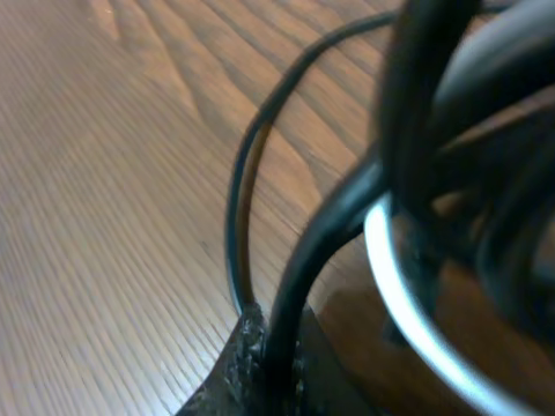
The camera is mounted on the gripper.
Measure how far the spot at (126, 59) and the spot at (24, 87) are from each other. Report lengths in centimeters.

about 7.1 centimeters

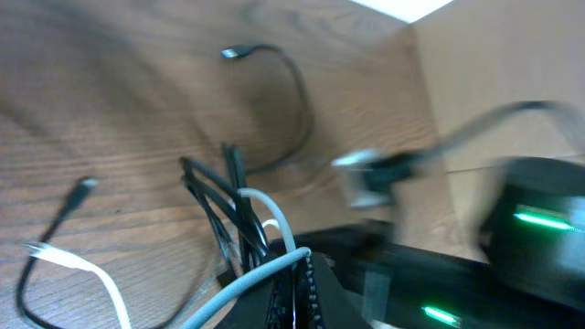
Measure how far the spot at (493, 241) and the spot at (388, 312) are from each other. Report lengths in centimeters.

about 7.7 centimeters

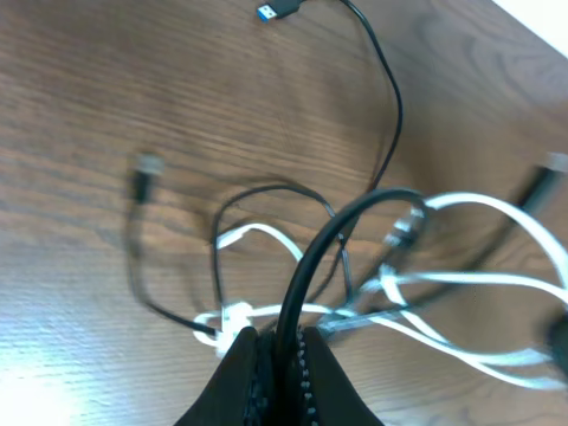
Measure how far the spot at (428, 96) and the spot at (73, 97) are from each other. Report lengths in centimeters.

about 35.8 centimeters

